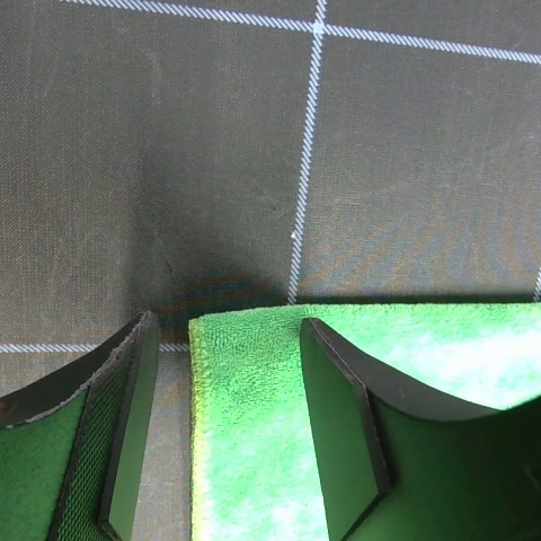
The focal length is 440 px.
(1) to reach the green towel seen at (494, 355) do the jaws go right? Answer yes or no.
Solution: yes
